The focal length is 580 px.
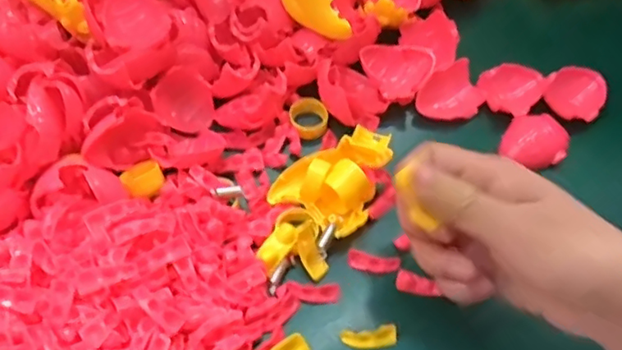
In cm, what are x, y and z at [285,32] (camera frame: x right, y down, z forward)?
(-1.8, -9.7, 39.6)

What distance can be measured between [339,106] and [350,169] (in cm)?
5.4

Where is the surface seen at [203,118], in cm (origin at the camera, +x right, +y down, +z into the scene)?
(-7.0, -3.7, 37.8)

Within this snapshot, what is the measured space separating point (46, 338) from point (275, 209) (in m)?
0.14

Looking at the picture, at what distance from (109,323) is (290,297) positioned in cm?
9.4

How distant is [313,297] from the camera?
0.32 meters

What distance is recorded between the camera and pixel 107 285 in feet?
0.95

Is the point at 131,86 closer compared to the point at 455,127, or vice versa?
the point at 131,86

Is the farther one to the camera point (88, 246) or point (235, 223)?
point (235, 223)

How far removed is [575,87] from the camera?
39.3 centimetres

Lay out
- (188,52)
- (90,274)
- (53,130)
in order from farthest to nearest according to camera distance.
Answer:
1. (188,52)
2. (53,130)
3. (90,274)

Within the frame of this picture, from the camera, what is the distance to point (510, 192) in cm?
25.8

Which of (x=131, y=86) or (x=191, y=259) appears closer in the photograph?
(x=191, y=259)

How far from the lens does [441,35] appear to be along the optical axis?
39.7 centimetres

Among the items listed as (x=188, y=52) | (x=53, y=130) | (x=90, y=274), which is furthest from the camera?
(x=188, y=52)

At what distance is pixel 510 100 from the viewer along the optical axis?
0.38 metres

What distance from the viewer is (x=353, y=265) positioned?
332mm

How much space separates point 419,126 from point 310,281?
13.7cm

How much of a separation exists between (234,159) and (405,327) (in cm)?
14.4

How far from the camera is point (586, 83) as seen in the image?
394 mm

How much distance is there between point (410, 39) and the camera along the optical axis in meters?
0.40

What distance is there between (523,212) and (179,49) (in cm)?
23.0

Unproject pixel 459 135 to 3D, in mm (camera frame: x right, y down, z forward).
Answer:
(98, -26, 383)
